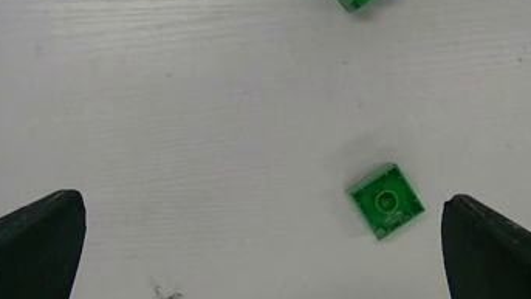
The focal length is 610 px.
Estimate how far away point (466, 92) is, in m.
0.359
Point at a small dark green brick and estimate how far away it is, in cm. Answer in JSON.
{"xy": [384, 197], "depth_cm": 34.5}
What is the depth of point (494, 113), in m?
0.360
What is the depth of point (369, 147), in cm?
35.7
